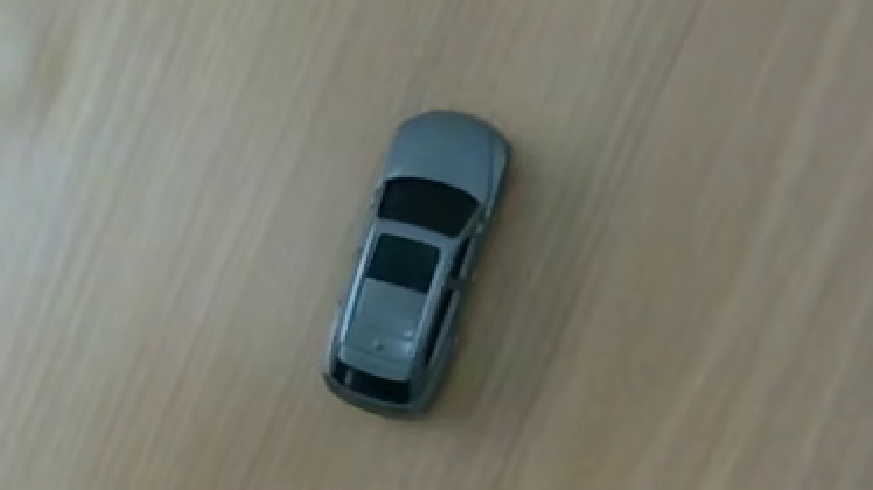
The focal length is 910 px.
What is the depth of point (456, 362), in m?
0.202
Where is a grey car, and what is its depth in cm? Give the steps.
Position in the image: (414, 262)
Endpoints: (370, 410), (461, 113)
Size in the image = sqrt((461 - 370)^2 + (410 - 113)^2) = 311 px
Real size ≈ 6.6 cm
Distance from the camera = focal length * real size / size in the image = 910 * 6.6 / 311 = 19.3 cm
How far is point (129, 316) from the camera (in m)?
0.232
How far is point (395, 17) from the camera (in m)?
0.216
